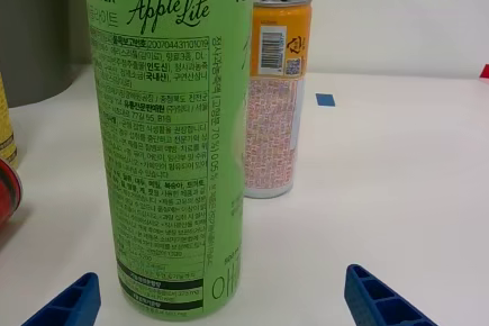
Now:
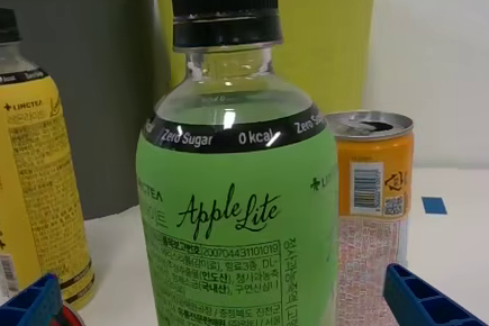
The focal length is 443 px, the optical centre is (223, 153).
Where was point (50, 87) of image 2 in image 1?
out of view
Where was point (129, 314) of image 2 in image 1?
[55, 179]
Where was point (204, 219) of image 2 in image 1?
[150, 15]
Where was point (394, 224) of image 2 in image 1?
[292, 83]
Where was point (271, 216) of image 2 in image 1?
[204, 14]
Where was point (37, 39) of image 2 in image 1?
out of view
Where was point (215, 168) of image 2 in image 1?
out of view
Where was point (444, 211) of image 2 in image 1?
[333, 104]
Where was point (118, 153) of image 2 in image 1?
[32, 41]
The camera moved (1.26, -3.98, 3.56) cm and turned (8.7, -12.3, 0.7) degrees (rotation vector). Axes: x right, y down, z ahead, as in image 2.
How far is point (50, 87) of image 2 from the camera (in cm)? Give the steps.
Same point in image 1: out of view, so can't triangulate
Depth ≈ 27.6 cm
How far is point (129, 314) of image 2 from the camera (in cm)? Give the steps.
Same point in image 1: (55, 179)
Lens distortion: small
Without the rotation = (55, 179) rotated by (-8.7, 12.3, -0.7) degrees = (156, 246)
Shift in y = 246 - 314 = -68 px
Pixels from centre = 246 - 153 = 93 px
Depth = (focal length × move down - pixels from centre × move ahead) / shift = (443 × (-3.98) - 93 × 3.56) / (-68) = (-1763.14 - 331.08) / (-68) = -2094.22 / (-68) = 30.8 cm
